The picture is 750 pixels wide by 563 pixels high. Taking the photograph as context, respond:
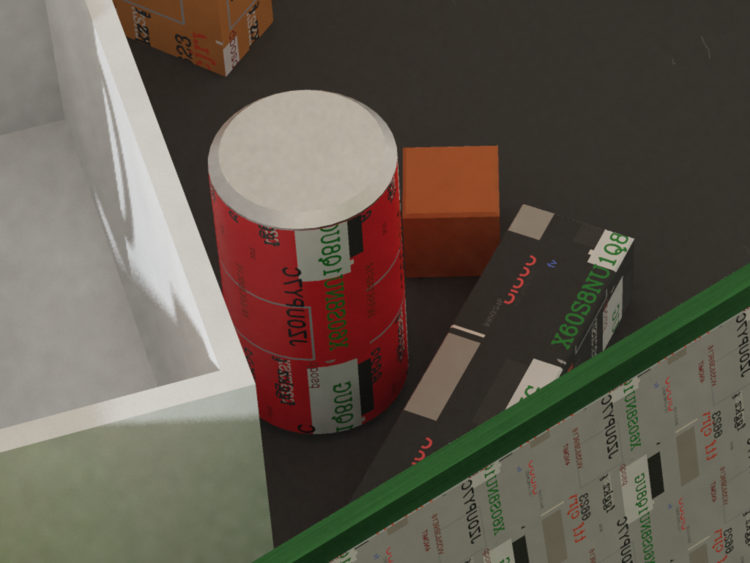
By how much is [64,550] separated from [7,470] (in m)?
0.049

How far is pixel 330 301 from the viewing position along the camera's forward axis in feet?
3.742

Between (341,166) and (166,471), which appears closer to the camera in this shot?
(166,471)

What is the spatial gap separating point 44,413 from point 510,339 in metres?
0.176

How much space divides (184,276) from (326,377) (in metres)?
0.151

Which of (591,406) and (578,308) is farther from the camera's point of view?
(578,308)

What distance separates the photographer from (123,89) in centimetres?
108.3

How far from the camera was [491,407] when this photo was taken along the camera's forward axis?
1162 millimetres

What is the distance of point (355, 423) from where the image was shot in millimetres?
1195

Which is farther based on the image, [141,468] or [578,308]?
[578,308]

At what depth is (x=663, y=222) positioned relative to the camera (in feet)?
4.144

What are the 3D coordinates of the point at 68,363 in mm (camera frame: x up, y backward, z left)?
(-31, -1224, 115)

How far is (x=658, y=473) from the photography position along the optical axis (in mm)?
992

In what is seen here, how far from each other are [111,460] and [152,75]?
0.352 m

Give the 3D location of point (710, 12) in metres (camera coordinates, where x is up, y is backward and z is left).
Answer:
(0.111, -1.337, -0.138)

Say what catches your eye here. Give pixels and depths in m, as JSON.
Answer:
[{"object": "cube", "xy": [450, 210], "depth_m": 1.223}]

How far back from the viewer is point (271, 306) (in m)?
1.145

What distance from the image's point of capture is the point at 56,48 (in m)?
1.262
